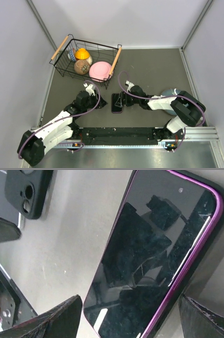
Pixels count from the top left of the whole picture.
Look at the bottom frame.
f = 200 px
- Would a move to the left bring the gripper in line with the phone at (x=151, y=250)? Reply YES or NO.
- NO
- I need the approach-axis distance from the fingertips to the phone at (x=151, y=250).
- approx. 21 mm
